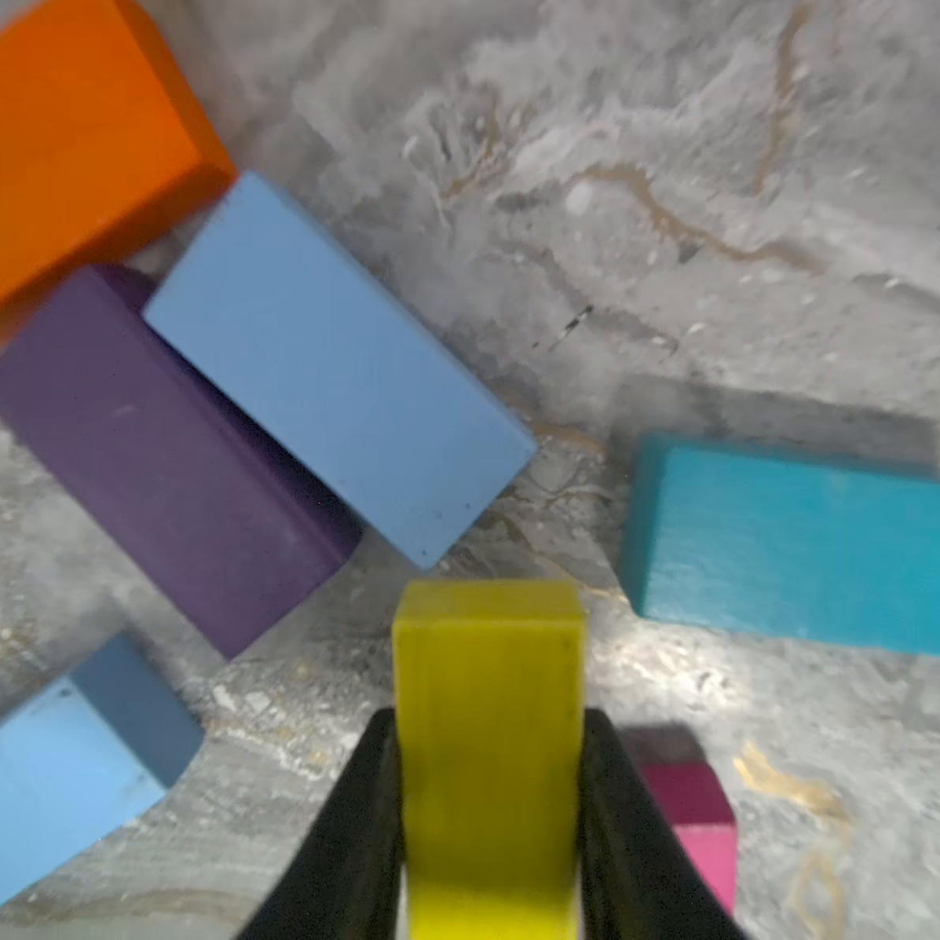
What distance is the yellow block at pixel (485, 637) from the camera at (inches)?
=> 3.0 in from the camera.
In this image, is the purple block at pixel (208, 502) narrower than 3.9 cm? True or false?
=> true
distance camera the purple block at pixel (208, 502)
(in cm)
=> It's about 8.7 cm away.
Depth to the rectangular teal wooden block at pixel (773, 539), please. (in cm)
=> Roughly 8.9 cm from the viewpoint.
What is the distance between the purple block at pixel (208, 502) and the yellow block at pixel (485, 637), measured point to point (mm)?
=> That's roughly 50 mm.
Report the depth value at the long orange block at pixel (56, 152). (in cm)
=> Roughly 7.8 cm from the viewpoint.
